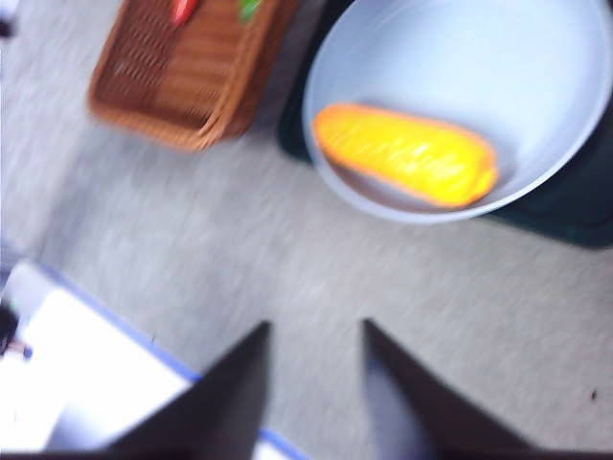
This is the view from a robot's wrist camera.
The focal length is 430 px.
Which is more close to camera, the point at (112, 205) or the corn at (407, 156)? the corn at (407, 156)
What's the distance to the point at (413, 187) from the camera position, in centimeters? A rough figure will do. ~28 cm
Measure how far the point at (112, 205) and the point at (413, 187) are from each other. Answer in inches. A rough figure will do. ~13 in
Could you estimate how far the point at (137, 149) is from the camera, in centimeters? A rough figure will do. ~47 cm
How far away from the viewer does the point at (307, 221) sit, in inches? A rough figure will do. ~14 in
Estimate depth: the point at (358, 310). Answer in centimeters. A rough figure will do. ~31 cm
